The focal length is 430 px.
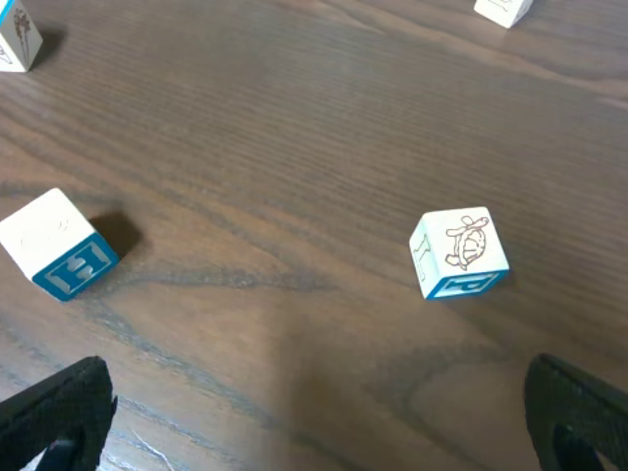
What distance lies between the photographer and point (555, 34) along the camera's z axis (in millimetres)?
287

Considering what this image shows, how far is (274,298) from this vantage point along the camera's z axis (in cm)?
19.2

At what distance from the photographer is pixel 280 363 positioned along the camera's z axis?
17.9 cm

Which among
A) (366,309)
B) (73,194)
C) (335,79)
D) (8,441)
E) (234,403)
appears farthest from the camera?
(335,79)

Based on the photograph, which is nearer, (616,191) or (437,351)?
(437,351)

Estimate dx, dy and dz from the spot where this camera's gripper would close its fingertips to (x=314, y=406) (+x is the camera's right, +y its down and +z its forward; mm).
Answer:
(1, 35, 78)

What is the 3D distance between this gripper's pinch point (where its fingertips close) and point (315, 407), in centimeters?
8.5

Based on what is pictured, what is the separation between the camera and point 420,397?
0.577 ft

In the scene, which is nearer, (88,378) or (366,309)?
(88,378)

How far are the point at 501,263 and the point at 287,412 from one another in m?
0.106

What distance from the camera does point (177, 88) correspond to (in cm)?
24.8

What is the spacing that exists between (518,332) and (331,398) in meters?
0.089

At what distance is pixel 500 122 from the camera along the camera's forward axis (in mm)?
247

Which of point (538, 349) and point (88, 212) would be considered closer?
point (538, 349)

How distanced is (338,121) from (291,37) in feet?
0.247

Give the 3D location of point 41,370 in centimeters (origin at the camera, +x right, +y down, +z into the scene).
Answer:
(-11.3, 5.6, 17.4)

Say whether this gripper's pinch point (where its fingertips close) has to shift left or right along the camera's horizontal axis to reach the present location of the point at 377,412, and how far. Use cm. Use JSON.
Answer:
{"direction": "right", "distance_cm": 2.7}

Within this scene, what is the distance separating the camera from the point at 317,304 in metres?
0.192

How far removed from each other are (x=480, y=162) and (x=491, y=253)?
7.6 centimetres

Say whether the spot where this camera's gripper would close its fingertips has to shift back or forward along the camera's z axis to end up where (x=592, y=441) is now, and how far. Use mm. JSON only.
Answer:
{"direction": "back", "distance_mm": 27}

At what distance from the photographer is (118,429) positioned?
0.165m

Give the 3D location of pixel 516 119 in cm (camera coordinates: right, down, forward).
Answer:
(11.9, -6.8, 24.9)

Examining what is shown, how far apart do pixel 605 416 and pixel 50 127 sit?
26.7 centimetres

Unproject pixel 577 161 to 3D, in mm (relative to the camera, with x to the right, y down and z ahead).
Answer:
(147, -41, 236)

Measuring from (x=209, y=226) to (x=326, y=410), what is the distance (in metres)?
0.100

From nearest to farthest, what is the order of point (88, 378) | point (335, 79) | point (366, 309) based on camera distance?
1. point (88, 378)
2. point (366, 309)
3. point (335, 79)

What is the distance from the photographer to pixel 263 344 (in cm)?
18.3
